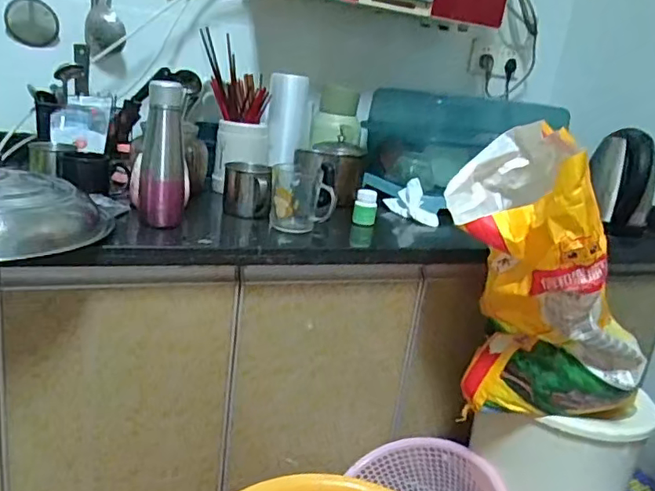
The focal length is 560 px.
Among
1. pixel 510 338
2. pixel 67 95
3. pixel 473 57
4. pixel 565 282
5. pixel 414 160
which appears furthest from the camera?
pixel 473 57

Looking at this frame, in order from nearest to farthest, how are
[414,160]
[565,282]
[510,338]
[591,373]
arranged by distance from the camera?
[565,282] → [591,373] → [510,338] → [414,160]

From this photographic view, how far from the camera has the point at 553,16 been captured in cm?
158.0

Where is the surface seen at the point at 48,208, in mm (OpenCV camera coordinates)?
(-388, -52, 773)

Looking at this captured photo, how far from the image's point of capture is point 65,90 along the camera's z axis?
1102 millimetres

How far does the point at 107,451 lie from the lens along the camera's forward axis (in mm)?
892

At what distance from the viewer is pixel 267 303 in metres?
0.931

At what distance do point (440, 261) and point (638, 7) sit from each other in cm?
87.0

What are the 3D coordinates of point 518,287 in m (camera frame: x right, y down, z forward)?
(0.278, 0.061, 0.820)

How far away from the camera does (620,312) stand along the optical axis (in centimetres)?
141.6

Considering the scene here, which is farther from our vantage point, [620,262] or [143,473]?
[620,262]

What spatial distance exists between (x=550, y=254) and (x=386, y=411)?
49.6cm

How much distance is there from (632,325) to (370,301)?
79.3 centimetres

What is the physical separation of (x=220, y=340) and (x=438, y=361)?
0.457m

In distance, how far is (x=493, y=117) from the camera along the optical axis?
1374mm

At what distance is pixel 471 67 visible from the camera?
1.502 metres

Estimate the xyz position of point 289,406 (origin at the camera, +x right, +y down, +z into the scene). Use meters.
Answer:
(-0.069, 0.293, 1.018)

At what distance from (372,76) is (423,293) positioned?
63.8 centimetres

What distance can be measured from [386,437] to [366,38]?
0.915 meters

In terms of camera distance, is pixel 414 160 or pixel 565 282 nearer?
pixel 565 282

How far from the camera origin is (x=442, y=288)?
1.096 m

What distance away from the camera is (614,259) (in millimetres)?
1408

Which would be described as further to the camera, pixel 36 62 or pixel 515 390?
pixel 36 62
